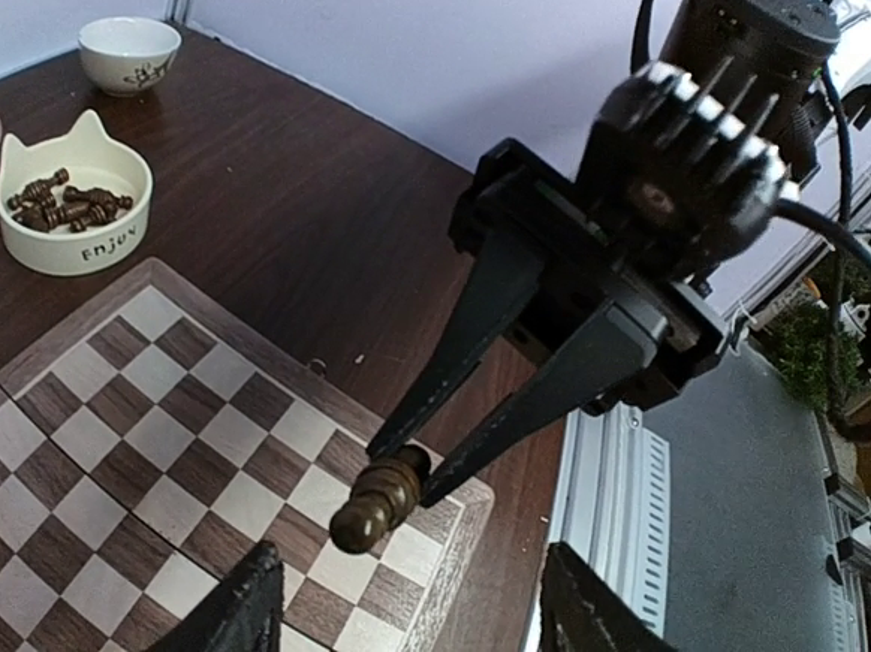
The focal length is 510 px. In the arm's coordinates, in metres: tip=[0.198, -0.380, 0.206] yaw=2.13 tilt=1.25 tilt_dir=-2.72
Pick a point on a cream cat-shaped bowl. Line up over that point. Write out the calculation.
Cream cat-shaped bowl: pixel (101, 162)
Spot straight below the gripper: (274, 649)
Offset right in the picture ≈ -0.222 m
Offset up in the picture ≈ 0.316 m
Picture right, in the arm's axes = (cos(yaw), sin(yaw)) = (cos(2.13), sin(2.13)) = (-0.531, 0.848)
Picture up, in the arm's axes = (-sin(yaw), cos(yaw)) = (-0.848, -0.531)
Move = offset right × picture right + offset up × picture up = -0.222 × (-0.531, 0.848) + 0.316 × (-0.848, -0.531) = (-0.150, -0.356) m
New position = tip + move = (0.198, -0.380) + (-0.150, -0.356) = (0.048, -0.736) m
Length of the move = √((-0.150)² + (-0.356)²) = 0.386 m
Lined up before moving (within 0.02 m)? 0.386 ≥ 0.02, so no
